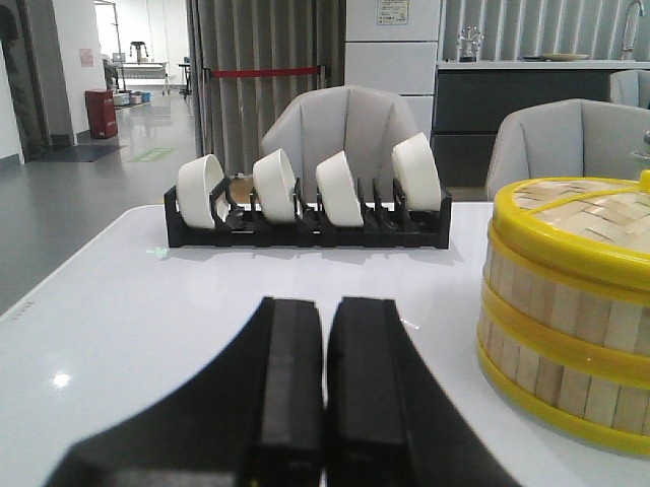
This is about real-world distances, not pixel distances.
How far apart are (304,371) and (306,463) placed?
18 mm

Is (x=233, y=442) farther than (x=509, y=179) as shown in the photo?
No

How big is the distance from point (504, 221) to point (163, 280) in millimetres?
413

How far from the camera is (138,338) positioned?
49.1 cm

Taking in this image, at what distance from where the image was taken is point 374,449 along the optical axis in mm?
73

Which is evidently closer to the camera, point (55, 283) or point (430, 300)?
point (430, 300)

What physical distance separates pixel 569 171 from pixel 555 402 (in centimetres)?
82.4

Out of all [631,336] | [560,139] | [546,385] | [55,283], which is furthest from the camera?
[560,139]

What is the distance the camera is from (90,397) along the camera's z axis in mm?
408

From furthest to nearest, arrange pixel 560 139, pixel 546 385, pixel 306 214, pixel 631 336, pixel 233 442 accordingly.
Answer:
pixel 560 139
pixel 306 214
pixel 546 385
pixel 631 336
pixel 233 442

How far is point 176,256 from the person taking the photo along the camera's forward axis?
689 millimetres

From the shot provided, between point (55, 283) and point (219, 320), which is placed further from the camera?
point (55, 283)

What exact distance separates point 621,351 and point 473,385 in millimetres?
126

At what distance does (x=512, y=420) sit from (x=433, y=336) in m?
0.124

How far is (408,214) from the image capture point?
74.4cm

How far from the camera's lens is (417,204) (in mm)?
715

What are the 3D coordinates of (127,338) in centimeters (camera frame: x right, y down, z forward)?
(-19.4, 11.5, 49.0)

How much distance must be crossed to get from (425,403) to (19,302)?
0.603m

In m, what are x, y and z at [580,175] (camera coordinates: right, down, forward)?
(0.549, -0.099, 1.082)

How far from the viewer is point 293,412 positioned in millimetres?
79

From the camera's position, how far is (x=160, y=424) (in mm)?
70

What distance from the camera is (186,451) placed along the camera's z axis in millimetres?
65

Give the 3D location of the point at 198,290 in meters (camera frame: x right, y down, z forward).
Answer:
(-0.150, 0.083, 0.589)
